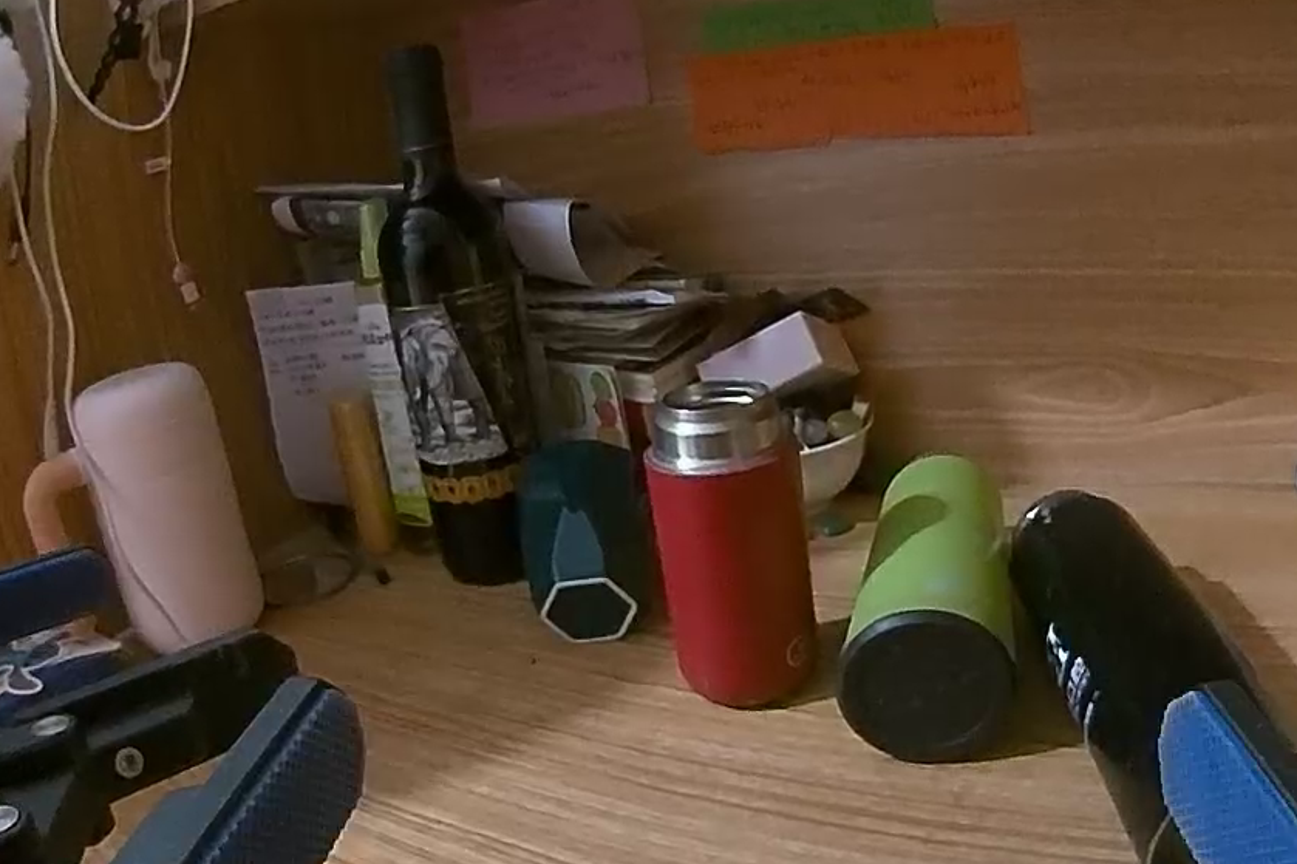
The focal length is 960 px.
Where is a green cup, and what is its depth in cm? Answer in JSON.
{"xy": [925, 685], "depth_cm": 33.0}
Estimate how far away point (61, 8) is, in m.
0.403
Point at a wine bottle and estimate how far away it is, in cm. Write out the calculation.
Location: (444, 266)
Edges: (392, 327), (515, 303)
Size in the image = sqrt((515 - 392)**2 + (327 - 303)**2) = 125 px
Real size ~ 6.8 cm
Depth = focal length * real size / size in the image = 960 * 6.8 / 125 = 52.2 cm
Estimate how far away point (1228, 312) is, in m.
0.503
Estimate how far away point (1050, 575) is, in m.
0.363
